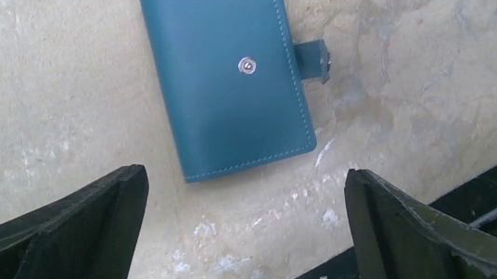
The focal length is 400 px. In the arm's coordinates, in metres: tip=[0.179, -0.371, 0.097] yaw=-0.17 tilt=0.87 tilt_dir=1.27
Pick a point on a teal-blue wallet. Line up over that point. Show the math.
Teal-blue wallet: pixel (232, 63)
Spot straight below the gripper: (232, 159)
Offset right in the image ≈ 0.000 m
Offset up in the image ≈ 0.050 m
Image right, in the arm's axes = (cos(yaw), sin(yaw)) = (cos(-0.17), sin(-0.17)) = (0.986, -0.169)
Image up, in the arm's axes = (-sin(yaw), cos(yaw)) = (0.169, 0.986)
Move = offset right * image right + offset up * image up = 0.000 * (0.986, -0.169) + 0.050 * (0.169, 0.986) = (0.008, 0.049) m
New position = tip + move = (0.179, -0.371) + (0.008, 0.049) = (0.187, -0.322) m
Distance to move = sqrt(0.008^2 + 0.049^2) = 0.050 m
Lined up before moving (within 0.02 m)? 0.050 >= 0.02, so no
